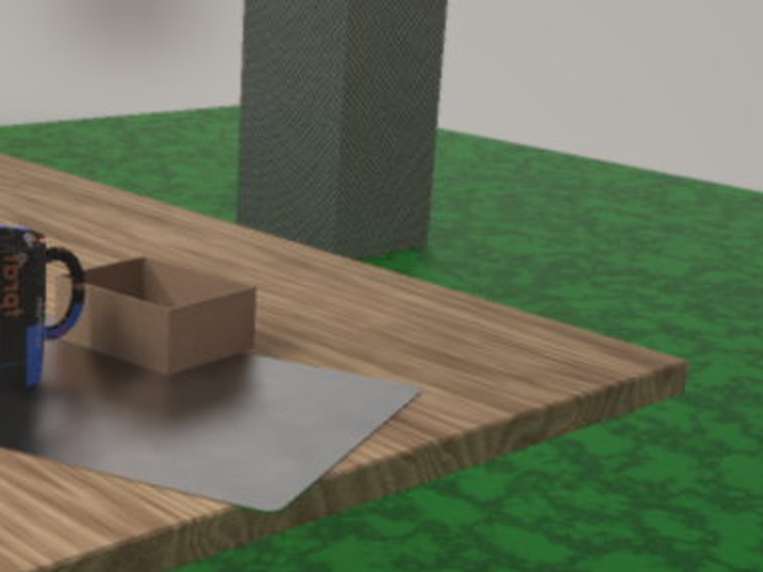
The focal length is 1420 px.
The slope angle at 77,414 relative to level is 0°.
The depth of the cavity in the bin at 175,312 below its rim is 4.6 centimetres.
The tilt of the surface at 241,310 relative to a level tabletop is 90°.
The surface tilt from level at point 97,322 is 90°.
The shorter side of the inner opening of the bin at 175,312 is 8.8 centimetres.
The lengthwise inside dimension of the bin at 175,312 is 11.5 centimetres.
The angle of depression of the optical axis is 15°.
